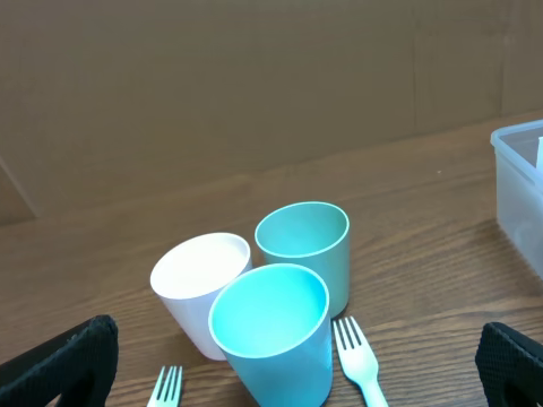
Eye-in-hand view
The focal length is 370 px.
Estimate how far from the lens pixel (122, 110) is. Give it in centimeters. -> Estimated at 56.5cm.
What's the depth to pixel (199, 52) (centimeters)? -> Depth: 52.8cm.
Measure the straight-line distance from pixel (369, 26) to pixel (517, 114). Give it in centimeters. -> Just about 29.8cm.
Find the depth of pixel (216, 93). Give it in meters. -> Roughly 0.556m from the viewpoint.
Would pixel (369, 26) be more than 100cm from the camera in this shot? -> nope
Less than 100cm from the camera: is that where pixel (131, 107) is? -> yep
